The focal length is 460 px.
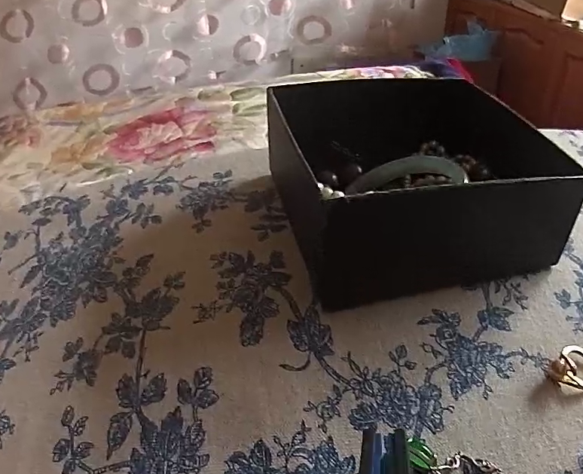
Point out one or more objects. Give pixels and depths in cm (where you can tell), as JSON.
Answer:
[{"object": "bed", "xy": [84, 343], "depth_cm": 19.0}, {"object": "green-stoned necklace", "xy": [471, 472]}, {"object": "black box", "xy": [446, 237], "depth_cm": 18.2}]

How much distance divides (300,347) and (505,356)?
3.34 inches

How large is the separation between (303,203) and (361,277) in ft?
0.132

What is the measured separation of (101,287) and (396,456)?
0.173 m

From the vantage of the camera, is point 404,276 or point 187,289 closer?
point 404,276

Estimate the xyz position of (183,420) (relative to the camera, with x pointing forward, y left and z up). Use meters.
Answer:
(0.157, 0.042, -0.064)

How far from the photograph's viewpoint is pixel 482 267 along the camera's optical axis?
19.8cm

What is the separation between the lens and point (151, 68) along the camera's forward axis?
1.877 metres

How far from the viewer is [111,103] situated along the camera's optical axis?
1.269 meters

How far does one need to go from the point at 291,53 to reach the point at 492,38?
873 millimetres

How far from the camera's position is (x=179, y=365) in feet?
0.580

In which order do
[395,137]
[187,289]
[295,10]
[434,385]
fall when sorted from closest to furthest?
1. [434,385]
2. [187,289]
3. [395,137]
4. [295,10]

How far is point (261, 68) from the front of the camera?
2023mm

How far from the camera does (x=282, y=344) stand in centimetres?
18.3

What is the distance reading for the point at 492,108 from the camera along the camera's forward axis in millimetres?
249

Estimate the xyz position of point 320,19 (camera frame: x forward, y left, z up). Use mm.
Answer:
(1931, -86, 983)

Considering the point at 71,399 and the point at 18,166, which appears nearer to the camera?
the point at 71,399

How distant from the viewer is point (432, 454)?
5.48 inches
